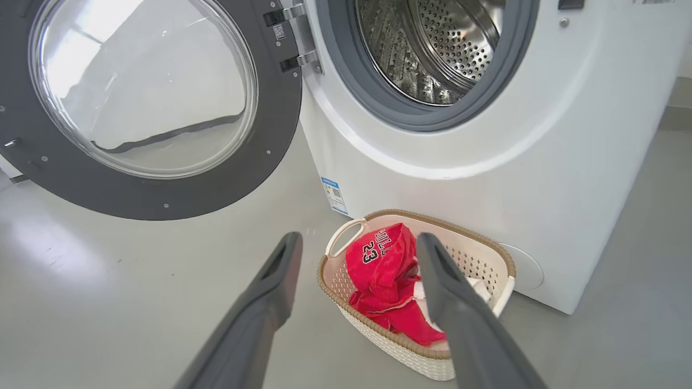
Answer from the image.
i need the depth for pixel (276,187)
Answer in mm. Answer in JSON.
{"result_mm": 1080}
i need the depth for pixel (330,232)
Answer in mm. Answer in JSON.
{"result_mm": 816}
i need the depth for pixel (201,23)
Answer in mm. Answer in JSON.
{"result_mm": 420}
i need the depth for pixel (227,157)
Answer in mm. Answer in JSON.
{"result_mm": 532}
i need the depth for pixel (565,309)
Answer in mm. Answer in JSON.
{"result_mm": 465}
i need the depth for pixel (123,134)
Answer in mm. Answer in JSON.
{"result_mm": 425}
